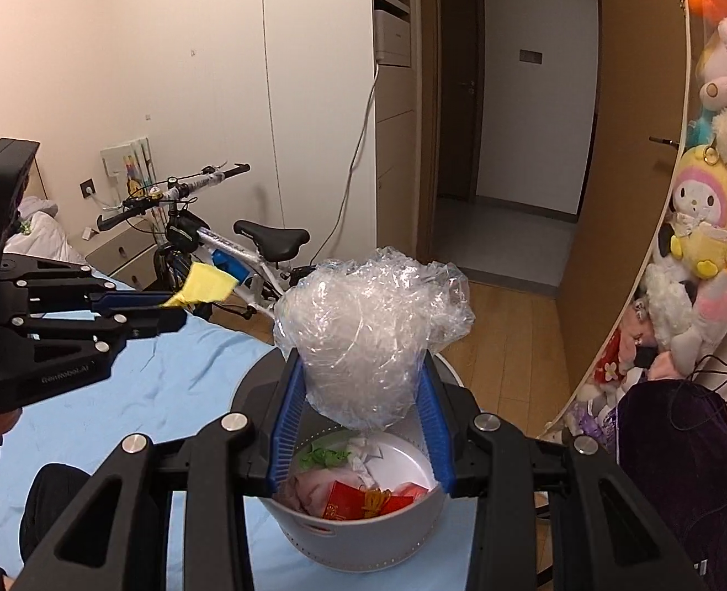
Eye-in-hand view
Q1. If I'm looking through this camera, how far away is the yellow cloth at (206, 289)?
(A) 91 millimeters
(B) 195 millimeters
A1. (B) 195 millimeters

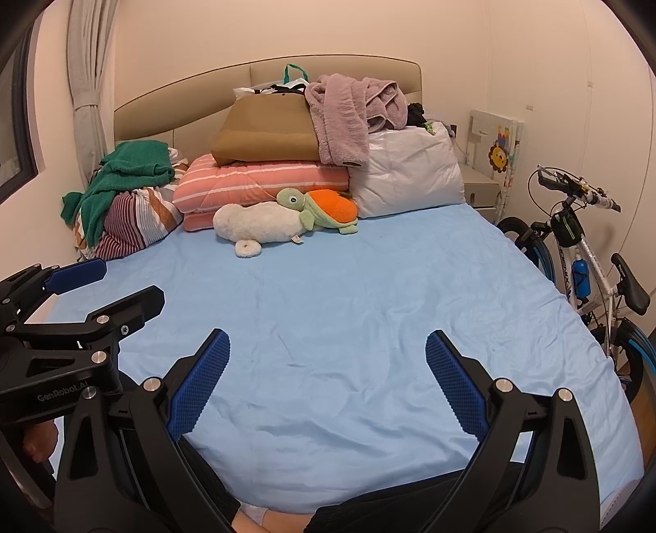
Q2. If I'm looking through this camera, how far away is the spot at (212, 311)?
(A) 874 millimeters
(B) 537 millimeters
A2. (B) 537 millimeters

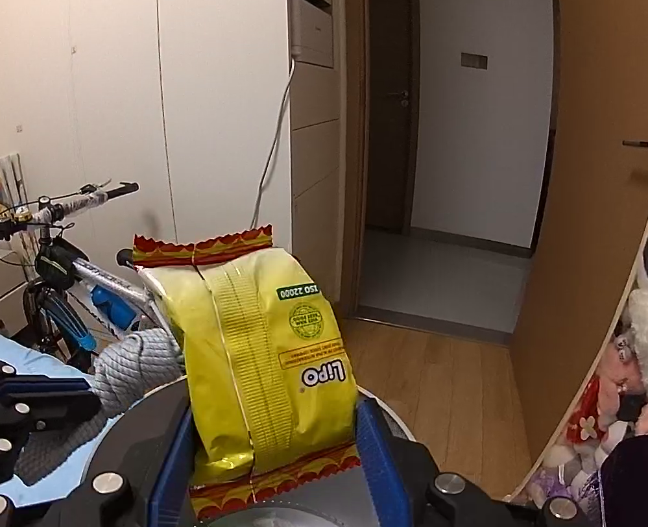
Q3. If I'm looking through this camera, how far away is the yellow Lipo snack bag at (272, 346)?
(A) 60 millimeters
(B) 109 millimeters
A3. (B) 109 millimeters

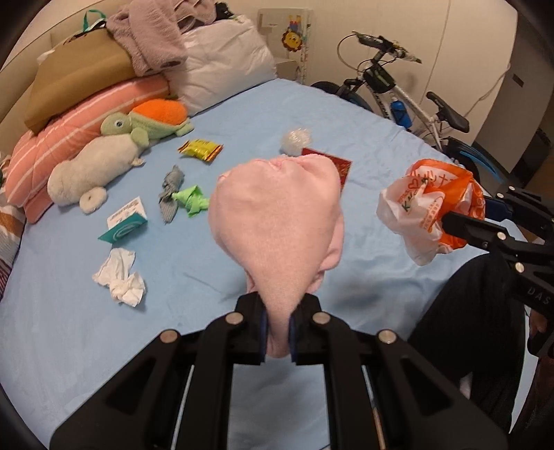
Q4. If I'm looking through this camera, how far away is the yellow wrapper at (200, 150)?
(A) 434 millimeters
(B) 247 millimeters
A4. (A) 434 millimeters

